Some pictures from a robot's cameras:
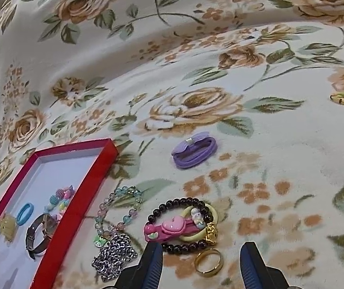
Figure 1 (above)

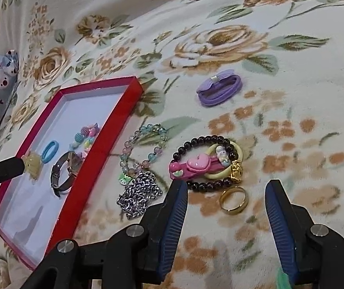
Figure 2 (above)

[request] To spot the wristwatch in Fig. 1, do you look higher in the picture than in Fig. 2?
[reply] no
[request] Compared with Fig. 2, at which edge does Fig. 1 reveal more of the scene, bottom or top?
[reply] top
